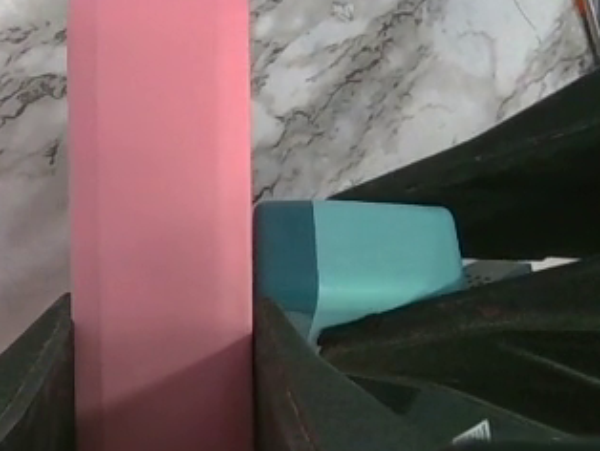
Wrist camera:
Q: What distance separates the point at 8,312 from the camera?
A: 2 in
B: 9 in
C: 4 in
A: B: 9 in
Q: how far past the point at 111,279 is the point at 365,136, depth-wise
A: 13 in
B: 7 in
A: B: 7 in
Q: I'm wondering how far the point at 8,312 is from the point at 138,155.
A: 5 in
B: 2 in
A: A: 5 in
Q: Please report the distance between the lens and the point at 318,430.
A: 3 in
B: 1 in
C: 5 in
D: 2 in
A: A: 3 in
